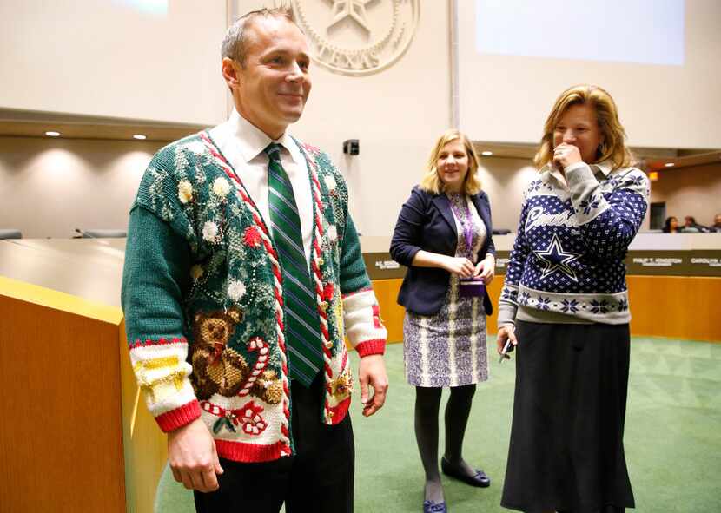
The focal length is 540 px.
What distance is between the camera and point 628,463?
2.65 metres

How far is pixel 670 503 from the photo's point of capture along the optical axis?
222 cm

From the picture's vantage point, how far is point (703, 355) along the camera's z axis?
193 inches

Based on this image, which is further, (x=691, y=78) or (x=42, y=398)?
(x=691, y=78)

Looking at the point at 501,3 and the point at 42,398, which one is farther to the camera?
the point at 501,3

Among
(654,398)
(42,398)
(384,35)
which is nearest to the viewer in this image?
(42,398)

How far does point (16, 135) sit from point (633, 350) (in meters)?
7.83

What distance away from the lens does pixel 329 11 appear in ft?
21.5

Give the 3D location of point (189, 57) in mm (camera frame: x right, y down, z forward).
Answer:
(-1975, -2301, 6227)

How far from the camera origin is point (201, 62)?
20.6 feet

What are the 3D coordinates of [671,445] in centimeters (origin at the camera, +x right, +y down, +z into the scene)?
(165, 101, 286)

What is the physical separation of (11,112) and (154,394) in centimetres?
629

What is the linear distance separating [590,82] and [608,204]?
7.41 meters

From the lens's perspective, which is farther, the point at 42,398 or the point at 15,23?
the point at 15,23

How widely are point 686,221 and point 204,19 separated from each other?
10.2 meters

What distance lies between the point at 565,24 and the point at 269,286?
26.7 ft

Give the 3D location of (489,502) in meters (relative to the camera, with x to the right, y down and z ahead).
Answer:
(0.54, 1.02, 2.23)

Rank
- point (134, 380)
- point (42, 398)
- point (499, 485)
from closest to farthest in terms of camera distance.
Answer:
point (42, 398)
point (134, 380)
point (499, 485)

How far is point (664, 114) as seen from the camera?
8.32 m

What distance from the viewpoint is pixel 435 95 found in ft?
23.3

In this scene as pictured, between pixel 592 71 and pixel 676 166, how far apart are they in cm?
483

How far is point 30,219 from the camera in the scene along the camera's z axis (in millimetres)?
7219

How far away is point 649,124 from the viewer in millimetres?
8250
